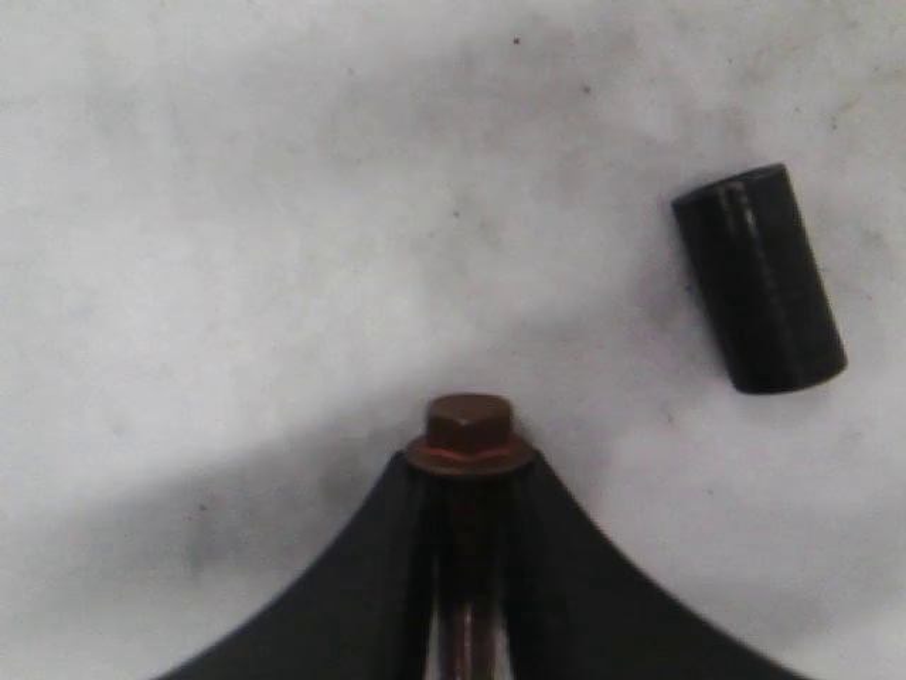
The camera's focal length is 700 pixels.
Q: Could you tell me how far apart the rusty bolt located at (x=467, y=432) and the sleeve located at (x=760, y=278) really are?
[A] 1.9 inches
[B] 1.3 inches
A: A
Q: From the camera, how far is the sleeve?
[A] 1.1 inches
[B] 3.9 inches
[C] 2.1 inches
[D] 0.6 inches
A: B
Q: What's the z-distance of the rusty bolt from the camera?
[A] 4.2 inches
[B] 9.7 inches
[C] 6.4 inches
A: A
Q: What is the longest dimension of the sleeve?
[A] 1.3 inches
[B] 4.7 inches
[C] 2.4 inches
[D] 0.6 inches
A: A
